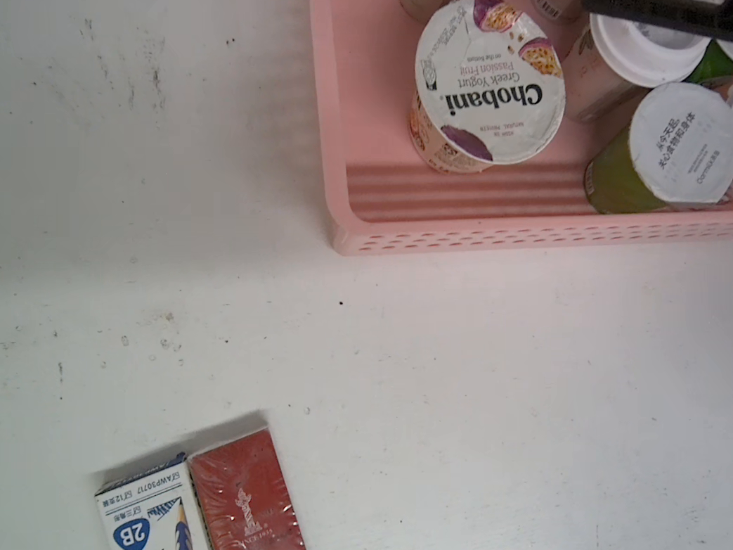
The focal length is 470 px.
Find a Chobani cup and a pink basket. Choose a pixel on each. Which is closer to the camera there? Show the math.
Chobani cup: at (485, 114), depth ≈ 26.9 cm
Pink basket: at (396, 205), depth ≈ 31.6 cm
Comparison: 26.9 < 31.6
Closer to the camera: Chobani cup
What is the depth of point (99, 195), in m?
0.282
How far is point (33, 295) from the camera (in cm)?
26.9
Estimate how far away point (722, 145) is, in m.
0.286
